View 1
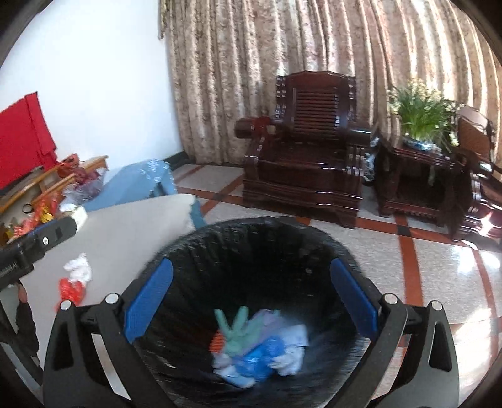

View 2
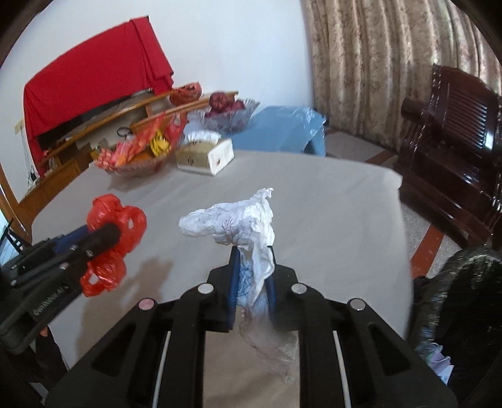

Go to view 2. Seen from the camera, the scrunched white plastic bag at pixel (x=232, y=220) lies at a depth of 117 mm.
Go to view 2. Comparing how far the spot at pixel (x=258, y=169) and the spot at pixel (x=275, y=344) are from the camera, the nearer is the spot at pixel (x=275, y=344).
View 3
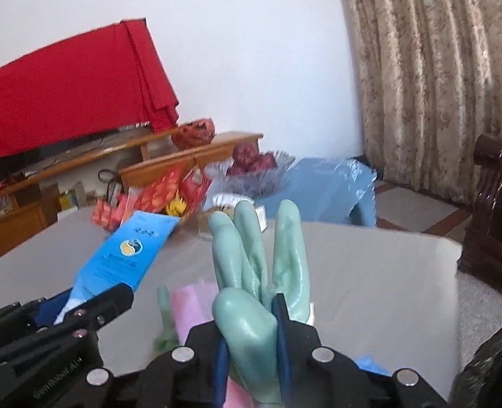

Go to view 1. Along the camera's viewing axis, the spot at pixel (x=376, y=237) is 939 mm out.
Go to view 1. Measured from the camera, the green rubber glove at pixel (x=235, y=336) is 349 mm away.
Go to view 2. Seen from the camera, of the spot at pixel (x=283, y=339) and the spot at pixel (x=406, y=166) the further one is the spot at pixel (x=406, y=166).
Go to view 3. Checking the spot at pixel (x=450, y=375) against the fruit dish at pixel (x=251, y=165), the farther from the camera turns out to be the fruit dish at pixel (x=251, y=165).
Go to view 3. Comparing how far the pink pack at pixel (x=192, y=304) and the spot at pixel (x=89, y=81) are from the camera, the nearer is the pink pack at pixel (x=192, y=304).
